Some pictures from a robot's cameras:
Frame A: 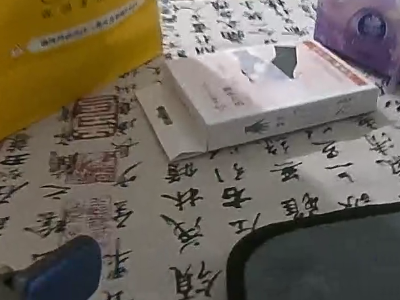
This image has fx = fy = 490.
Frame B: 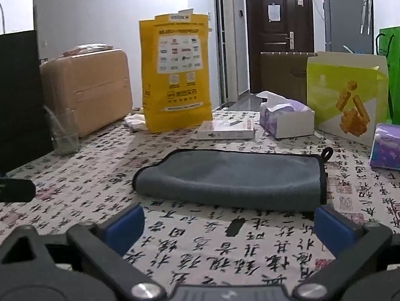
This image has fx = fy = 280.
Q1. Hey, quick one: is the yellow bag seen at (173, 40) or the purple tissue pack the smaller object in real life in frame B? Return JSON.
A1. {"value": "purple tissue pack"}

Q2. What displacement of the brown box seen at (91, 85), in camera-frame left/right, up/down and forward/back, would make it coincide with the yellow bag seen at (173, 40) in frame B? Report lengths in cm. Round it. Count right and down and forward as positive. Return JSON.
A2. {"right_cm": 26, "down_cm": -9, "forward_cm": -7}

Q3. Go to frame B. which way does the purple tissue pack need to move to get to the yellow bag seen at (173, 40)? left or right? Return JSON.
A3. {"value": "left"}

